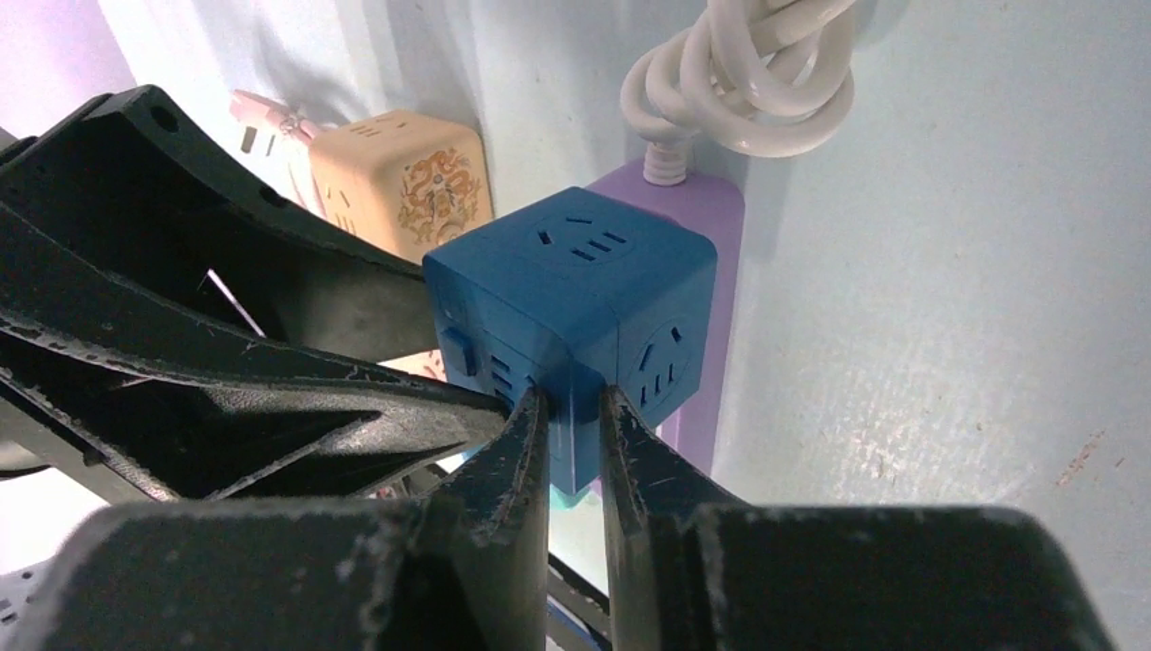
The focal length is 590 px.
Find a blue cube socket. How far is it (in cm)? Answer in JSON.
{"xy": [569, 288], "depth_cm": 14.0}
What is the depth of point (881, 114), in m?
0.139
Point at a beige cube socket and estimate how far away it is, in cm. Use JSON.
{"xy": [397, 163], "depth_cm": 22.9}
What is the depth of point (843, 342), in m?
0.178
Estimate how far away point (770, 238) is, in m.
0.178
